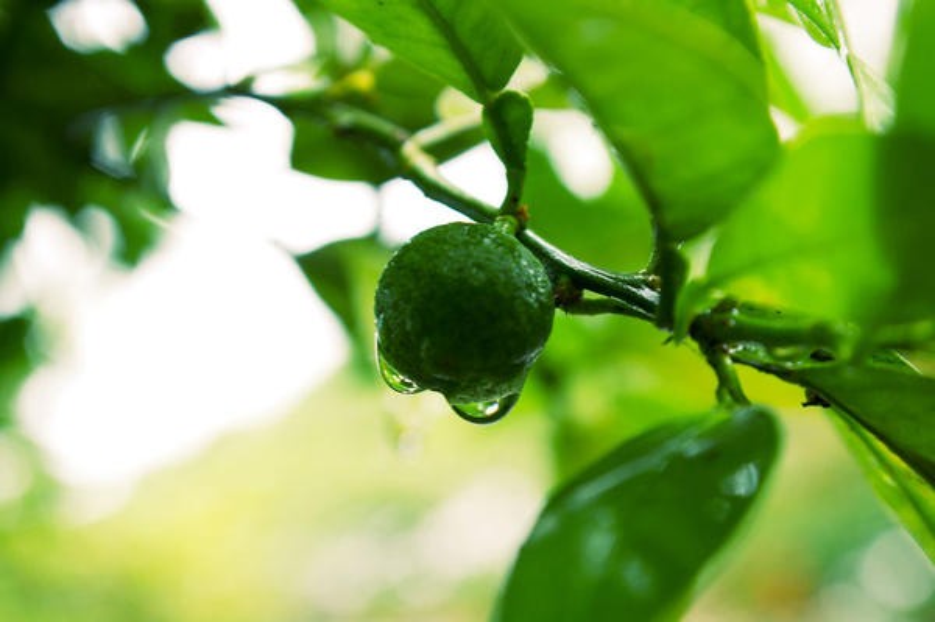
[request] What's the range from the camera to the out-of-focus leaf at pixel (895, 484)?
[reply] approx. 195 millimetres
[request] distance camera the green citrus fruit
[reply] approx. 175 millimetres
[request] i need the depth for pixel (898, 423)
[reply] approx. 180 millimetres
[request] Pixel (823, 328) vs pixel (312, 139): is the first one nearer the camera?
[reply] yes
[request] Has pixel (903, 412) got more than 100 millimetres of space between it and the camera?
[reply] yes
